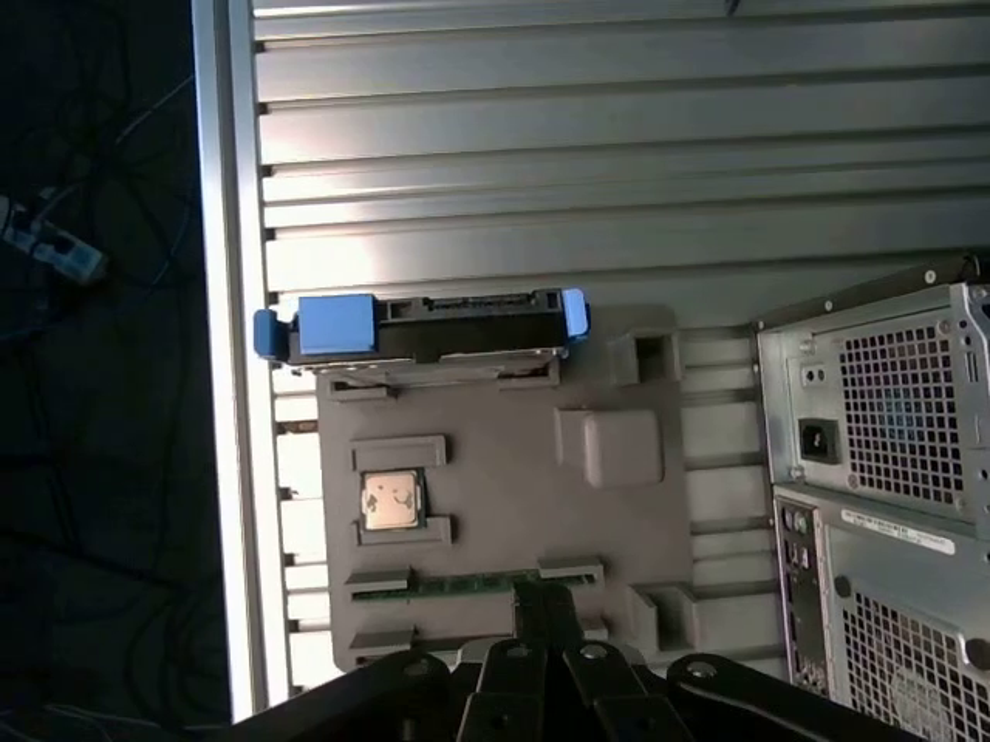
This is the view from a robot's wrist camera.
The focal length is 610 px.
### Laying a cloth over one half of the frame, right or left, which half leaves the blue strip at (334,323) uncovered?
right

### Which of the processor chip at (390,493) or the blue strip could a straight wire from the camera reach only using the longer length?
the processor chip

### If the camera turned toward the blue strip and badly overshot, from which edge of the view would the blue strip leave, left or right?
right

### In a y-up frame laid over the photo, is the y component of the offset vector from the blue strip toward the processor chip at (390,493) negative or positive?
negative

### If the image is covered over from the bottom upward, is the processor chip at (390,493) hidden before the blue strip?
yes

### With one ping from a sonar on the camera, would it pick up the echo off the processor chip at (390,493) after the one off the blue strip?
yes

